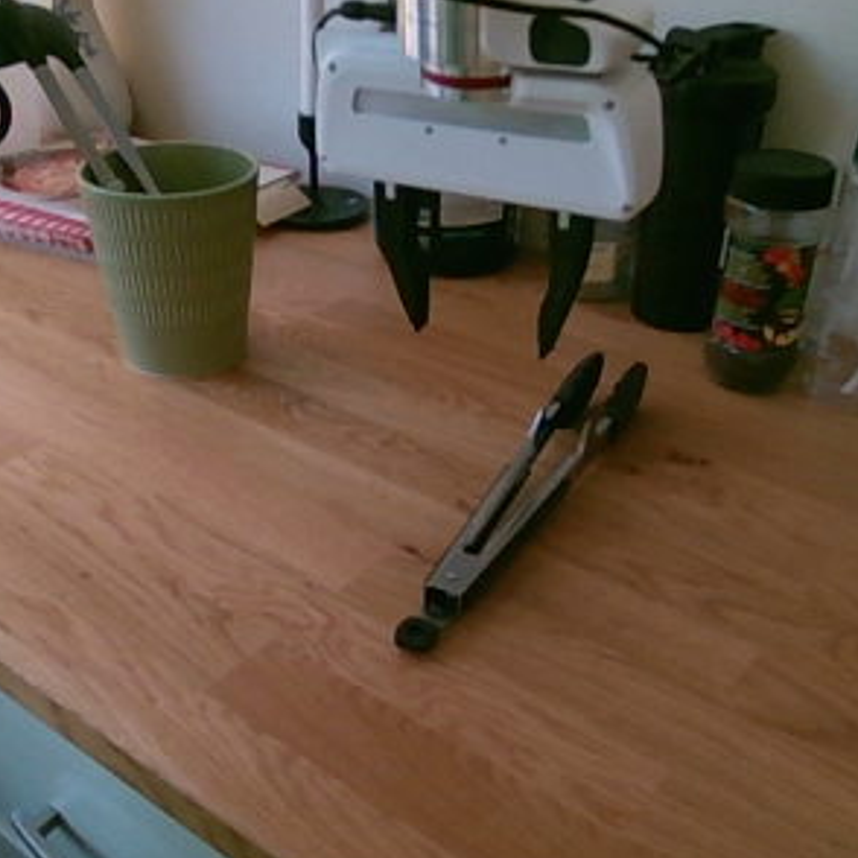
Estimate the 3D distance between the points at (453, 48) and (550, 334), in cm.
17.2
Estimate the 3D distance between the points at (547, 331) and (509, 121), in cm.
12.2
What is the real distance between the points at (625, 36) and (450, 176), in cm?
12.5
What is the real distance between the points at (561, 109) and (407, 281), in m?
0.152
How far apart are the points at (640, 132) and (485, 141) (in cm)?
8.6
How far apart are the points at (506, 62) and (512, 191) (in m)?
0.075
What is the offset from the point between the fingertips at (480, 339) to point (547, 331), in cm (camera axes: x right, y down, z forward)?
3.5, -0.1, -4.1
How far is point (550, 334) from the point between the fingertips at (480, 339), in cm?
5.5
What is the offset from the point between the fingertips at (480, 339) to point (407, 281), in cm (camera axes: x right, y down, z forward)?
-4.5, -3.5, -0.5
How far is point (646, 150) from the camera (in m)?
0.577
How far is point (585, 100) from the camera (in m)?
0.570
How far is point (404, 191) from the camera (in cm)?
66.4
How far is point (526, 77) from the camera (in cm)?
57.2
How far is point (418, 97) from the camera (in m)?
0.625
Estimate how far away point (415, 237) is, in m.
0.682
